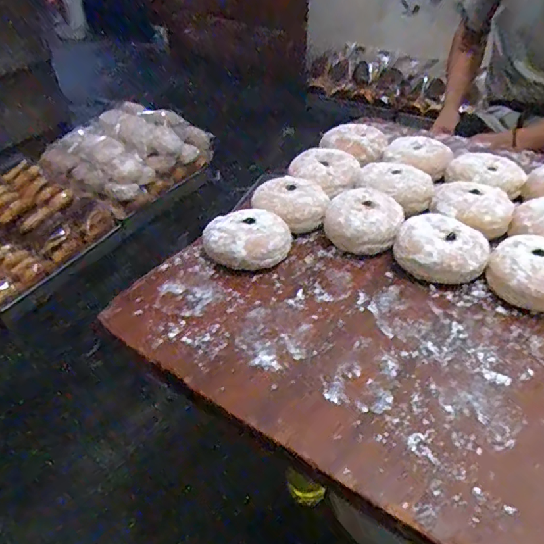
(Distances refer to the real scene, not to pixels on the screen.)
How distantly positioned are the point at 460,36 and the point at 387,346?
3.447 feet

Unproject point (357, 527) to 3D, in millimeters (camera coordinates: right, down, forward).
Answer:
(134, 402, 733)

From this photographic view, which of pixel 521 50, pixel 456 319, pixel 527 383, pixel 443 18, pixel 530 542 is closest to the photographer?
pixel 530 542

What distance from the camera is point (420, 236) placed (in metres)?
0.464

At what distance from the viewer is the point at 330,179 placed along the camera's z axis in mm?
579

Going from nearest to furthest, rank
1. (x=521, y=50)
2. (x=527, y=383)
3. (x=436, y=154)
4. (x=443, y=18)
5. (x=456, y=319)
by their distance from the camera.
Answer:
(x=527, y=383) → (x=456, y=319) → (x=436, y=154) → (x=521, y=50) → (x=443, y=18)

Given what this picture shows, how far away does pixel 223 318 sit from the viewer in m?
0.440

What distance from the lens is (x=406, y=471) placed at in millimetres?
328

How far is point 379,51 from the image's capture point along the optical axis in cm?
199.9

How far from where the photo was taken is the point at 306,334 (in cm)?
42.6

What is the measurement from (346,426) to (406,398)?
0.055m

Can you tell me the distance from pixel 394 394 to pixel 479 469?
0.257 ft

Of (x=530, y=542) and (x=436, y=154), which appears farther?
(x=436, y=154)

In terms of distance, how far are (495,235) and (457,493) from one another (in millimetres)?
294

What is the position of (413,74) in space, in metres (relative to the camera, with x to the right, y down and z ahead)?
(0.558, -0.778, 1.883)

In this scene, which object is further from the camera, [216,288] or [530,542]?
[216,288]

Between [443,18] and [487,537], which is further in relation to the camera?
[443,18]

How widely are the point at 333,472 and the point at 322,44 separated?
6.678ft

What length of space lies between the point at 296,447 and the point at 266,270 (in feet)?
0.643

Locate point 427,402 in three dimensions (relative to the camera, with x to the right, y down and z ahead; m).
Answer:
(0.122, 0.102, 0.369)

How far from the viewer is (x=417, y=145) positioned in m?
0.623

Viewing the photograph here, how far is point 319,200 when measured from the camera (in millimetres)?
532

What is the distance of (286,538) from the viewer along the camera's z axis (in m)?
0.710
